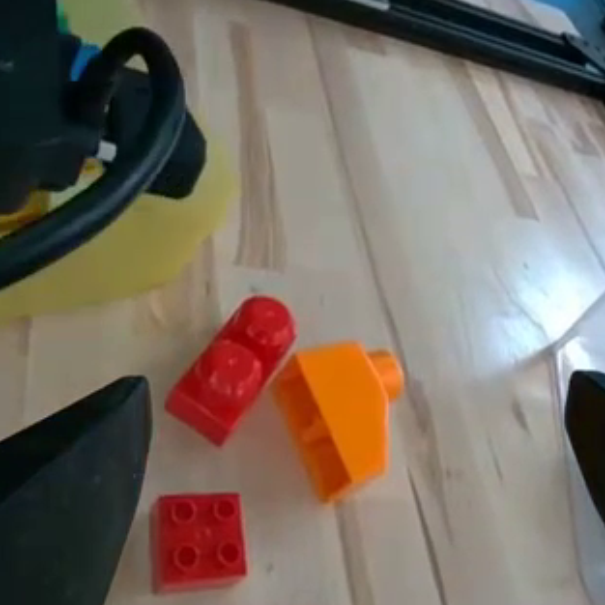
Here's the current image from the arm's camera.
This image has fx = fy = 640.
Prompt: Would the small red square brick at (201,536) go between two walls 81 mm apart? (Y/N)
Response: Y

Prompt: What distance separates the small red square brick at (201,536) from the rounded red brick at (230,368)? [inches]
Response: 2.6 in

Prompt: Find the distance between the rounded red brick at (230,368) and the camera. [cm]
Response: 26.0 cm

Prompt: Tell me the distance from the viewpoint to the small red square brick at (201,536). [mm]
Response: 234 mm

